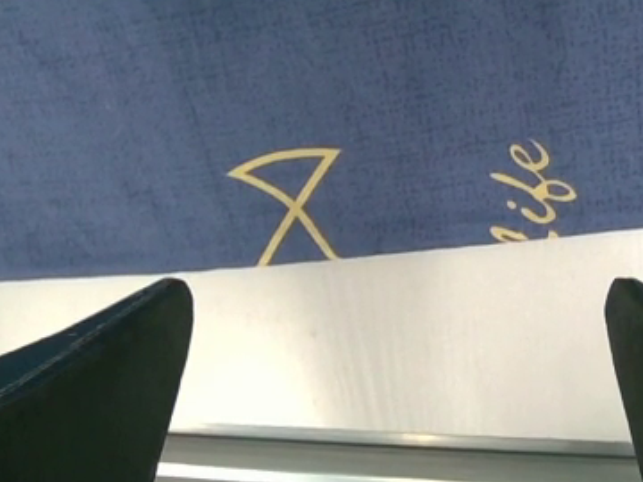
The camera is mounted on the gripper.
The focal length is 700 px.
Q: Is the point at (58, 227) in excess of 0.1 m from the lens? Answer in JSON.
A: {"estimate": true}
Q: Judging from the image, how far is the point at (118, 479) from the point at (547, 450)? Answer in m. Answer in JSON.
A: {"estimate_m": 0.265}
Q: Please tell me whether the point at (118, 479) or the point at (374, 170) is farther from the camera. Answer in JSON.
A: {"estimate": "point at (374, 170)"}
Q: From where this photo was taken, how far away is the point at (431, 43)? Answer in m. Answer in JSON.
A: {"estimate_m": 0.252}
